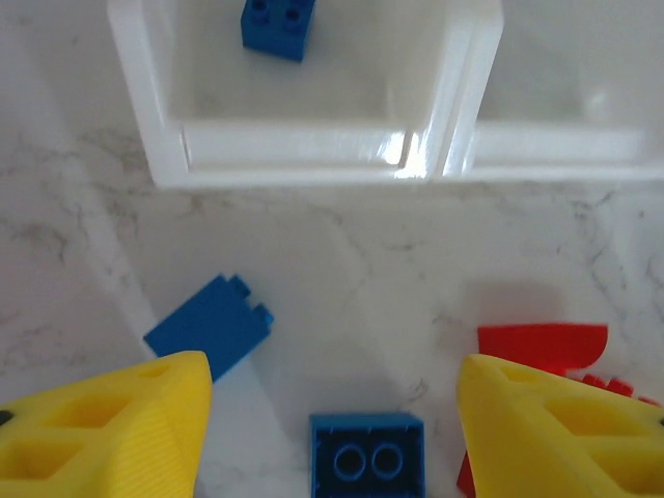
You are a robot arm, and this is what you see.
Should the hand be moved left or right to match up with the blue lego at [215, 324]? left
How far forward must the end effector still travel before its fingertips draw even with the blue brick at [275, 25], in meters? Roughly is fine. 0.15 m
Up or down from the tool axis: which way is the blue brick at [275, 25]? up
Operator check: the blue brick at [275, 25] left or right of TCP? left
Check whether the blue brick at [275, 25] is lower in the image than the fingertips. no
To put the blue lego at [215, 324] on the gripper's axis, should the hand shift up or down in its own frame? down
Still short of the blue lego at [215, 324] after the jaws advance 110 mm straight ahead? no
